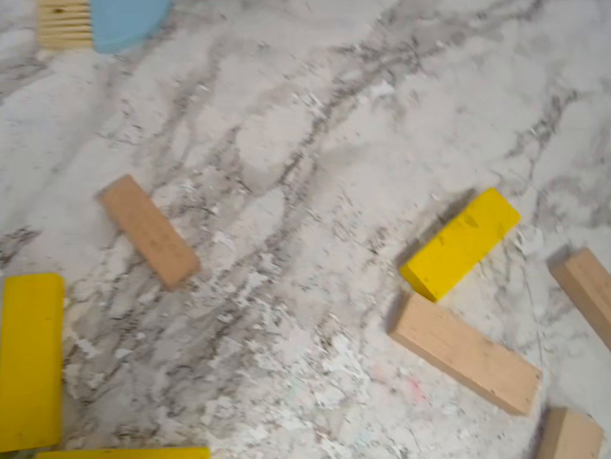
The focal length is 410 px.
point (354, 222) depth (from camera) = 296 millimetres
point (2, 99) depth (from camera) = 280 millimetres
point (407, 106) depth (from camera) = 341 millimetres
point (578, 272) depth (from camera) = 299 millimetres
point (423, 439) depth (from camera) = 253 millimetres
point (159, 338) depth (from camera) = 243 millimetres
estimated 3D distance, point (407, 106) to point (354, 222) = 107 millimetres
